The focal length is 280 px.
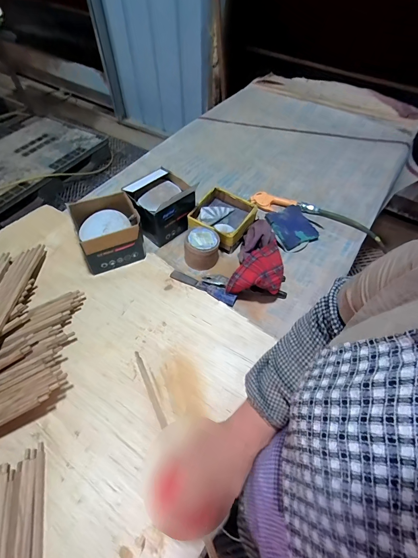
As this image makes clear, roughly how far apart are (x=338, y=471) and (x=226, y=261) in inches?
21.54

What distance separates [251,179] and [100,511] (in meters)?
0.838

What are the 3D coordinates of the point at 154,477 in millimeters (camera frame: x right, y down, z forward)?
(-88, 318, 453)

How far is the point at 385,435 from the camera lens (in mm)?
179

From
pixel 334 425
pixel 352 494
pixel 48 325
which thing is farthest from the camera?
pixel 48 325

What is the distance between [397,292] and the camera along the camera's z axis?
0.729ft

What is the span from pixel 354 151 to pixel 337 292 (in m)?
0.839

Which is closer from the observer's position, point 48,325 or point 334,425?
point 334,425

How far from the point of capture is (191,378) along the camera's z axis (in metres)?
0.537

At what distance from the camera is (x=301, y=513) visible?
0.718 ft

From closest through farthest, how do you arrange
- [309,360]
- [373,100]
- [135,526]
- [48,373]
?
[309,360] < [135,526] < [48,373] < [373,100]

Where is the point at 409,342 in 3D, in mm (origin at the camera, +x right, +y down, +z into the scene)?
(132, 42, 186)

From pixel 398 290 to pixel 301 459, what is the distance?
15.4cm

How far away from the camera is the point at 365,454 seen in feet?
0.605

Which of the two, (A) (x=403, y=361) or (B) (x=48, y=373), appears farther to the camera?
(B) (x=48, y=373)

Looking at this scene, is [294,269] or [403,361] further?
[294,269]

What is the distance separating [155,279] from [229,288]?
18.0 centimetres

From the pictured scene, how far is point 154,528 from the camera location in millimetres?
416

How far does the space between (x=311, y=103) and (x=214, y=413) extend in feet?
3.952

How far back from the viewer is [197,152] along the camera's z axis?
0.955m

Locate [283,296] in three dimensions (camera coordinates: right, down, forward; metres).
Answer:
(0.169, 0.039, 0.638)

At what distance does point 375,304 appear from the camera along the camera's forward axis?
0.794ft

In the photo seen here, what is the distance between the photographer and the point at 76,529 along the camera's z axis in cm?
41.2
